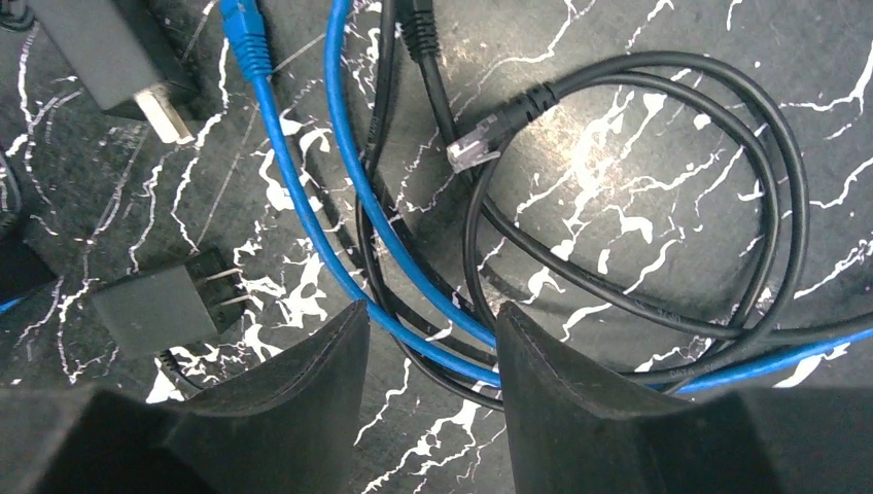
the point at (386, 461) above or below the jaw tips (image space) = below
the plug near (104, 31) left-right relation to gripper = left
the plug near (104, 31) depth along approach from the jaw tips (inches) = 2.7
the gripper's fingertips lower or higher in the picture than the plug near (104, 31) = lower
